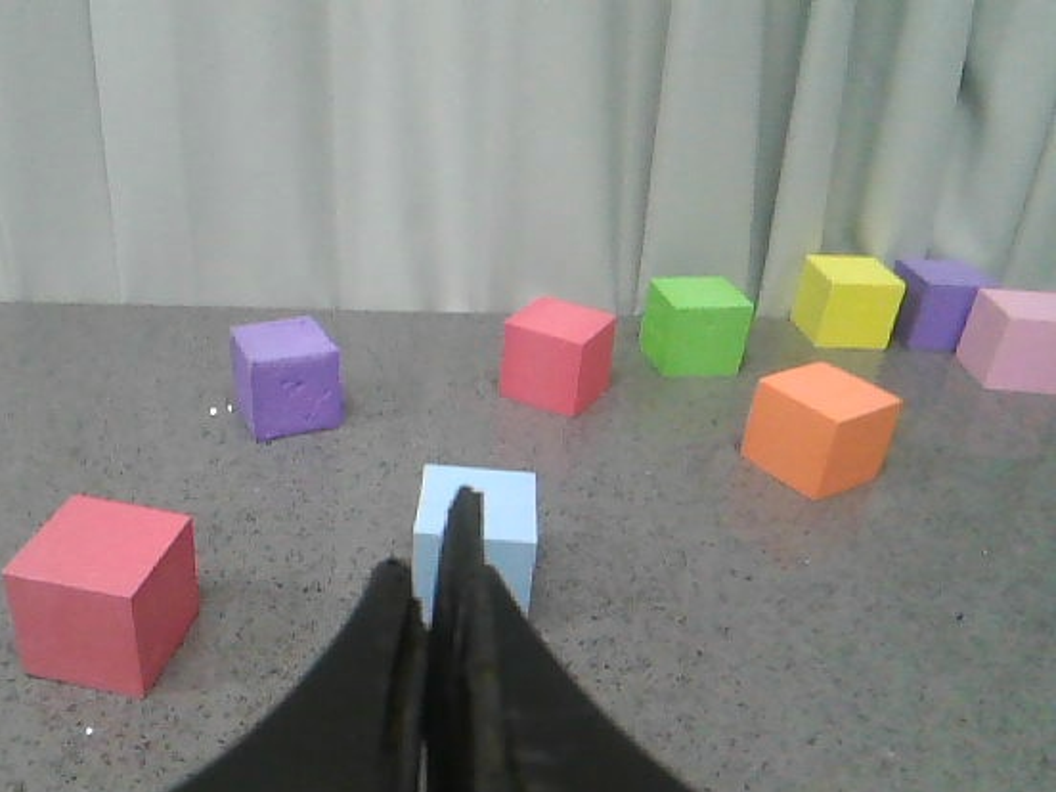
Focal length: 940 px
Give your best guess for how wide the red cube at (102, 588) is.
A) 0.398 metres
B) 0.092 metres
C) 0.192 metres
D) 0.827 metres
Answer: B
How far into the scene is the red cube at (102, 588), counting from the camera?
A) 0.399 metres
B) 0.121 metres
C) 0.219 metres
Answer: A
